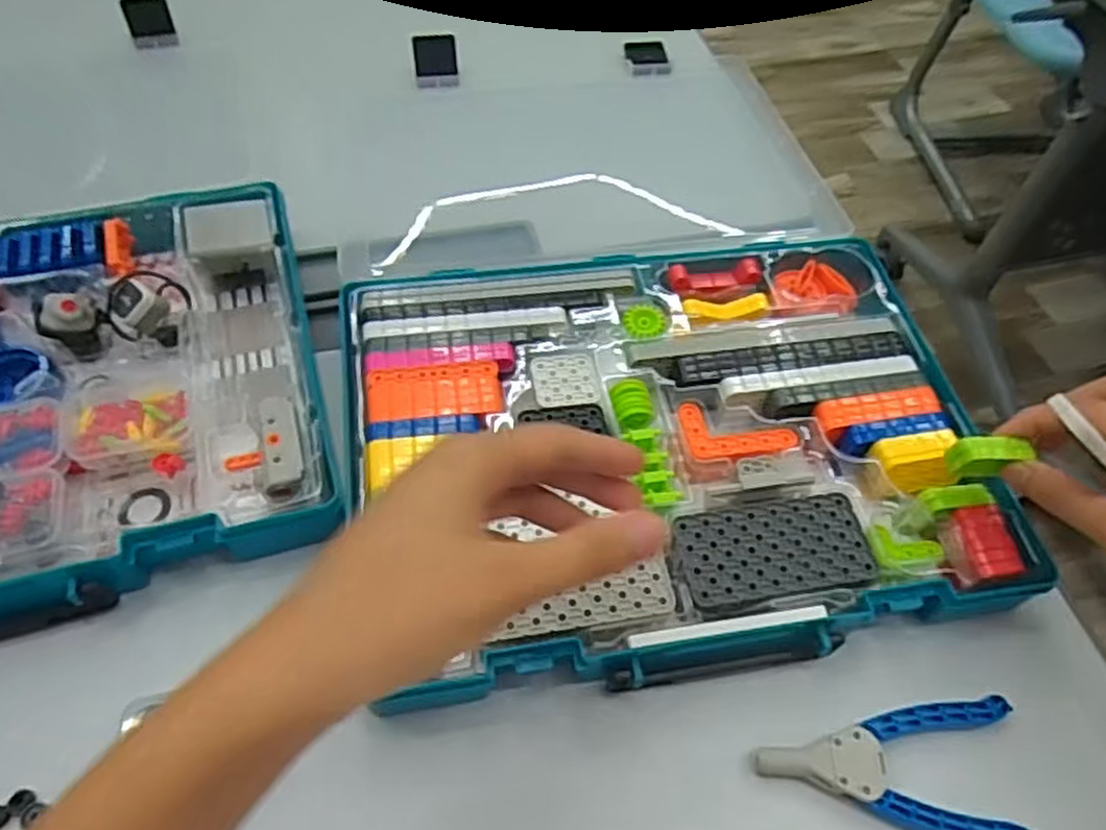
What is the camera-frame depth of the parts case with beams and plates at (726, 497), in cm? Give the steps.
Edge pixels: (349, 497), (973, 430)
Real span across the view ≈ 36.5 cm
Span in the image = √((973 - 349)² + (497 - 430)²) = 628 px
Focal length ≈ 760 px
Distance = focal length · real span / span in the image = 760 · 36.5 / 628 = 44.2 cm
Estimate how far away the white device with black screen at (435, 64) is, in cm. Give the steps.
Edge pixels: (434, 34), (434, 87)
Real span across the view ≈ 4.6 cm
Span in the image = 87 - 34 = 53 px
Distance = focal length · real span / span in the image = 760 · 4.6 / 53 = 66.0 cm
